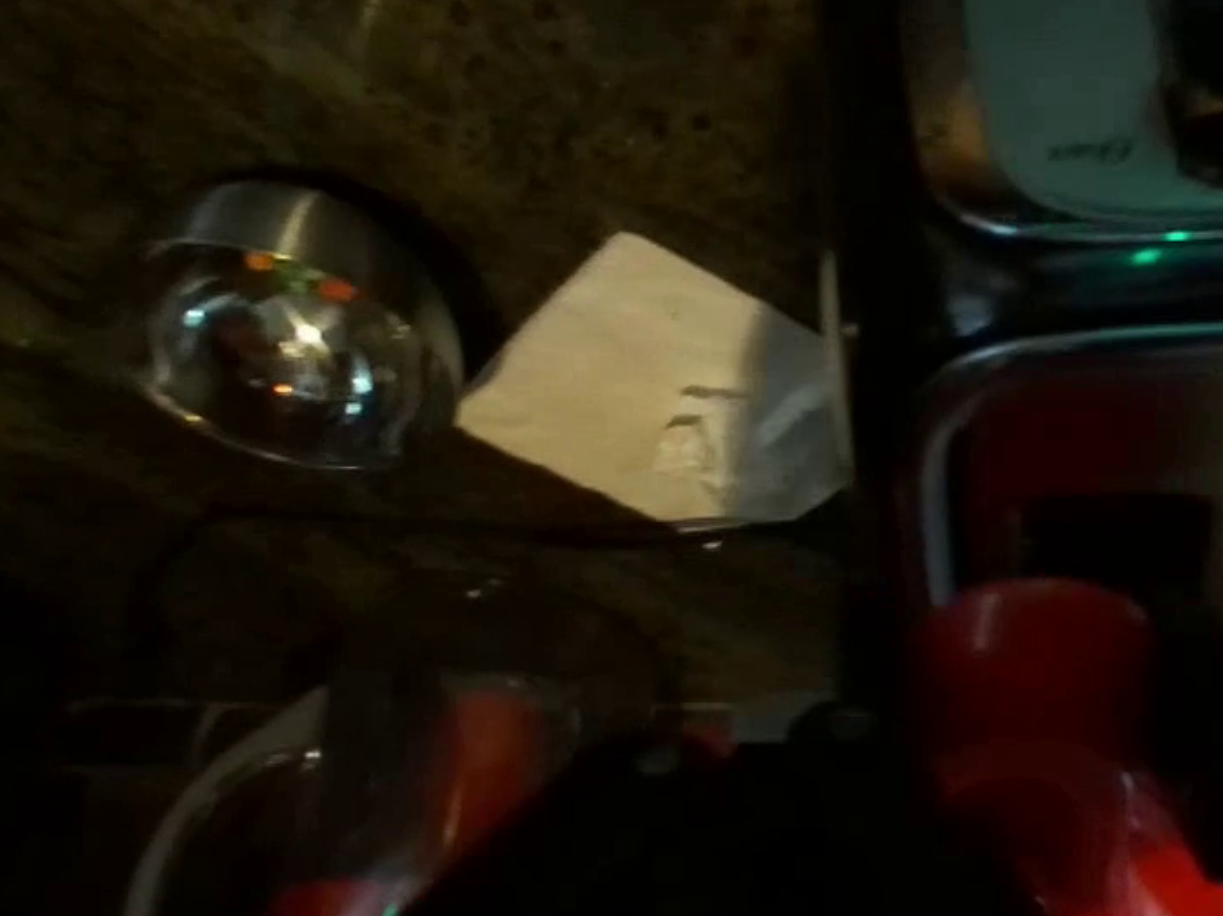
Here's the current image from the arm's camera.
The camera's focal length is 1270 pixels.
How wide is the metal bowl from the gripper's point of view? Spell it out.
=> one hundred nine millimetres
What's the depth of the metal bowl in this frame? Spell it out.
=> four hundred thirty-three millimetres
